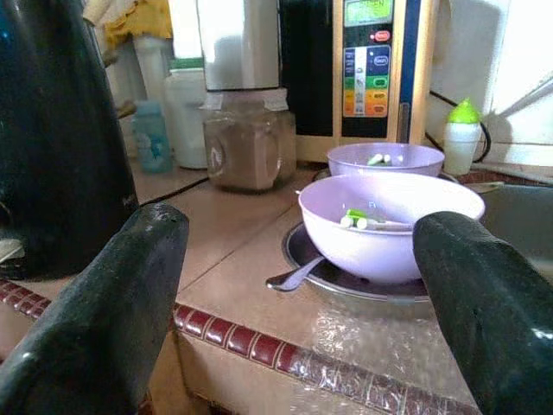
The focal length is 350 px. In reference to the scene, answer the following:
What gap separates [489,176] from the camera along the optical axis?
0.558m

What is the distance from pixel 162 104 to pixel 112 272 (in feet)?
2.157

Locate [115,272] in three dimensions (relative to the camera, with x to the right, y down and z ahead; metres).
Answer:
(-0.031, 0.013, 0.067)

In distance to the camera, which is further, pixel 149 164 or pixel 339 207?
pixel 149 164

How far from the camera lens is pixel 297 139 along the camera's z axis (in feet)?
1.963

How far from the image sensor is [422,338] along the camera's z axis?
23.0 cm

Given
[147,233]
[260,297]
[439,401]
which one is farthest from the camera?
[260,297]

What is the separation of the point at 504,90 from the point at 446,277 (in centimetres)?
63.6

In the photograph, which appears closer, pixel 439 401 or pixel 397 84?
pixel 439 401

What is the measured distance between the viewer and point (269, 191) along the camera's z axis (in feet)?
1.724

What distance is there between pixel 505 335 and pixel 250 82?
44.9cm

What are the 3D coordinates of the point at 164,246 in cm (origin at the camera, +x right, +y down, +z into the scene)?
(-2.7, 1.0, 8.3)

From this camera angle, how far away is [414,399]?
0.634 feet

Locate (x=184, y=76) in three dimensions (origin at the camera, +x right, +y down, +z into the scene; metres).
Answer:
(-0.163, -0.227, 0.608)

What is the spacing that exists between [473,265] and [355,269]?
0.189 metres

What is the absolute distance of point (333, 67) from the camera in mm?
534

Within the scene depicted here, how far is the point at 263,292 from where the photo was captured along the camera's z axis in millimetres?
290

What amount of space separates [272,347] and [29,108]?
0.863 ft

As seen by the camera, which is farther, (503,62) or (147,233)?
(503,62)

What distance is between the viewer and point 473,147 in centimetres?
53.8

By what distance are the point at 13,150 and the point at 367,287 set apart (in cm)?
30.0

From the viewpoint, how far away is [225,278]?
0.313 metres

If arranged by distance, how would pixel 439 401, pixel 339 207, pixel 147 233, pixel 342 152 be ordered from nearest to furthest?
1. pixel 147 233
2. pixel 439 401
3. pixel 339 207
4. pixel 342 152
